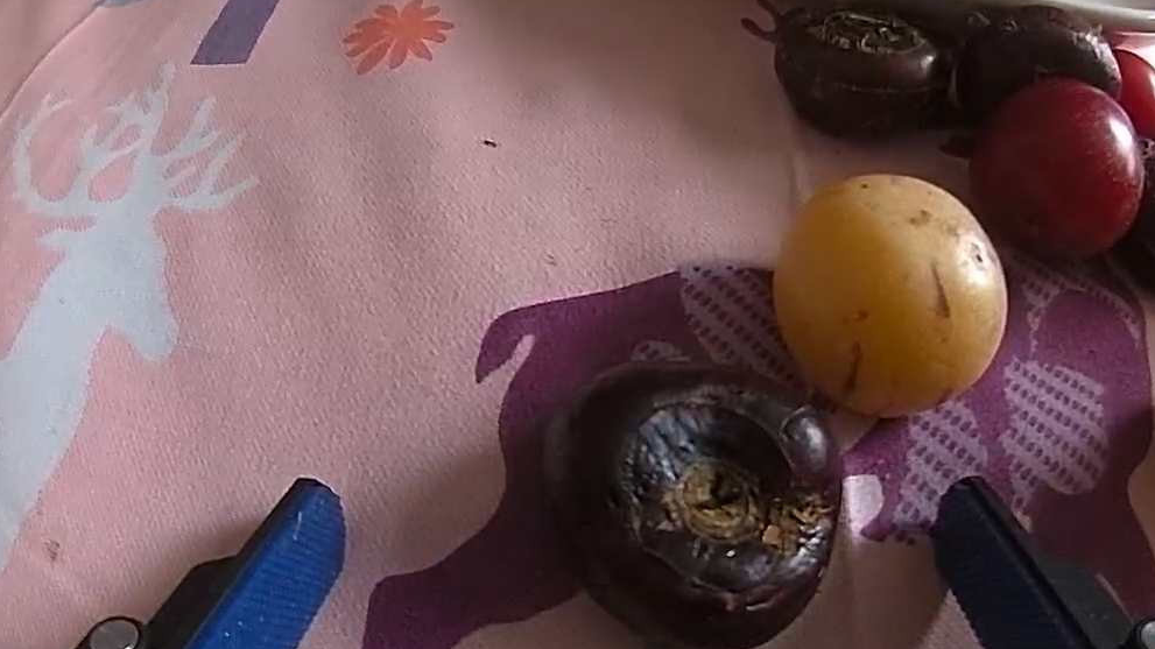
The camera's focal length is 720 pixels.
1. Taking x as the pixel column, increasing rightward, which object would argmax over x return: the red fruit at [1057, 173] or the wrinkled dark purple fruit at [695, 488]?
the red fruit
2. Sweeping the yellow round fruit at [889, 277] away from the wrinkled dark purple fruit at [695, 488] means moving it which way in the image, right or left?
right
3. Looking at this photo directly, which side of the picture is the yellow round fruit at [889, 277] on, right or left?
right
